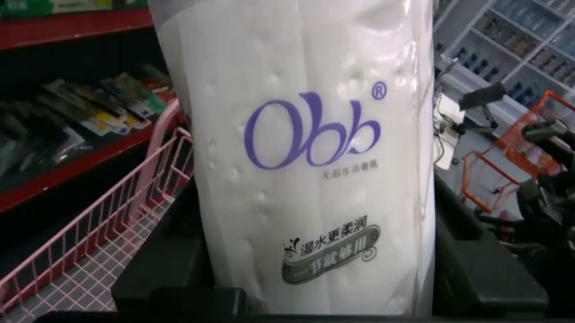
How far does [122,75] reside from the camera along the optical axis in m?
1.079

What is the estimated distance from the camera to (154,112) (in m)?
1.020

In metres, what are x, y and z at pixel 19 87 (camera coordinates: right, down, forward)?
(-0.748, -0.225, 0.837)

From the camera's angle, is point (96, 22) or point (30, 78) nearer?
point (96, 22)

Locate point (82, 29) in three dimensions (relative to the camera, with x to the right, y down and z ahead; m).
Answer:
(-0.412, -0.284, 0.602)

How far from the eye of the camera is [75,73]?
37.36 inches

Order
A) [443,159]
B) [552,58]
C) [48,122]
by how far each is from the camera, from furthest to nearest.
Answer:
[552,58] > [443,159] > [48,122]

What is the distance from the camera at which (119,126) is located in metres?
0.935

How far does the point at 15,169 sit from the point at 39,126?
13.6cm

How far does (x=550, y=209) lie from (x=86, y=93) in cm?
179.7

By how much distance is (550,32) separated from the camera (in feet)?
8.979

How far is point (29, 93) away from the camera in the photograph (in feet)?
2.839

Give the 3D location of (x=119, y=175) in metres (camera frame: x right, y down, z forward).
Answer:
(-0.667, 0.041, 1.209)

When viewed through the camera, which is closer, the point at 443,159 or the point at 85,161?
the point at 85,161

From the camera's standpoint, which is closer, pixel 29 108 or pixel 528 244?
pixel 29 108

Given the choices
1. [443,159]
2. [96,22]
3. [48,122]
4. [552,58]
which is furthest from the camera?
[552,58]

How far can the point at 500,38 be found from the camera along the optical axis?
291.0 cm

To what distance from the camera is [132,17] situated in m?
0.680

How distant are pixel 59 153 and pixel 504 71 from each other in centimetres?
378.9

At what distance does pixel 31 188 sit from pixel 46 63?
0.387 m

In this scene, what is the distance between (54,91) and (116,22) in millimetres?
411

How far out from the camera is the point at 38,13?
0.540 meters

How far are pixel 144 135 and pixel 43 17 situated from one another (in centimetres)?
47.3
